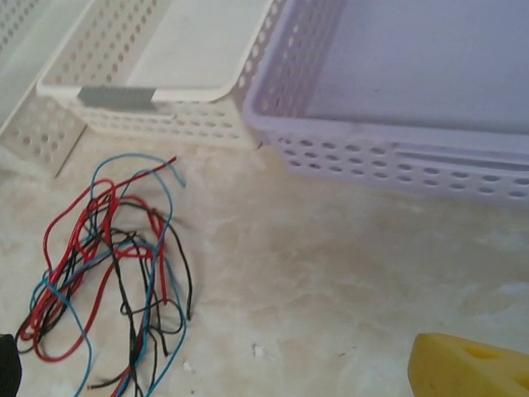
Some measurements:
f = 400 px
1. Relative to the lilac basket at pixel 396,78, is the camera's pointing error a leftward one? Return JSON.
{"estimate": "yes"}
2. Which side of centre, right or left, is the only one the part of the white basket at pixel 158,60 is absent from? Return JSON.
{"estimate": "right"}
